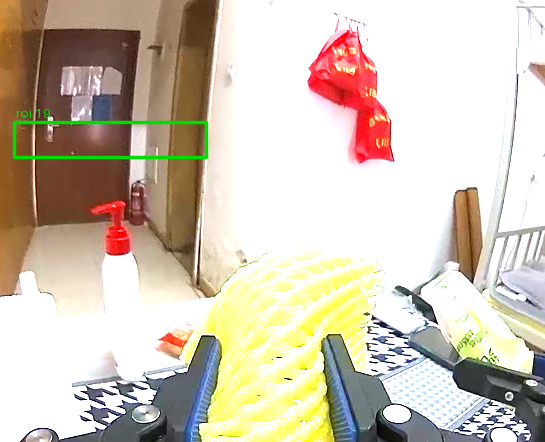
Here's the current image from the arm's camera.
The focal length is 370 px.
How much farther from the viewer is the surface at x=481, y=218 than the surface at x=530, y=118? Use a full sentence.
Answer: Along the viewing axis, the surface at x=481, y=218 lies beyond the surface at x=530, y=118 by 0.41 metres.
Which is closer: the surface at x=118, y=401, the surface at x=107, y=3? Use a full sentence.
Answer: In the comparison between the surface at x=118, y=401 and the surface at x=107, y=3, the closer to the camera is the surface at x=118, y=401.
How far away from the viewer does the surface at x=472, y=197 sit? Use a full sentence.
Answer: From where the picture was taken, the surface at x=472, y=197 is about 2.20 metres away.
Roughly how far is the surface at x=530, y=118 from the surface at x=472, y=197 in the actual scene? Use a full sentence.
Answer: As the crow flies, the surface at x=530, y=118 to the surface at x=472, y=197 is 0.70 metres.
